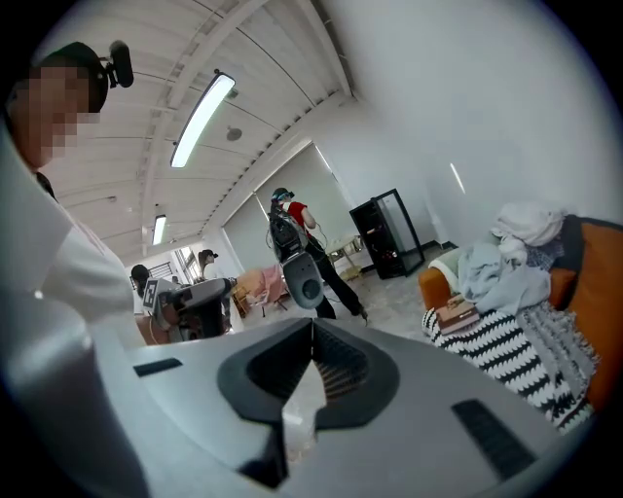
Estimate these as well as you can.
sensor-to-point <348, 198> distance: 2.23 metres
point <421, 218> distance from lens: 1.80 metres
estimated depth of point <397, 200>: 1.59 metres
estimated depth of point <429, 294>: 0.60 metres
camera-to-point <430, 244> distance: 1.82 metres
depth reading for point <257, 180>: 2.87 metres
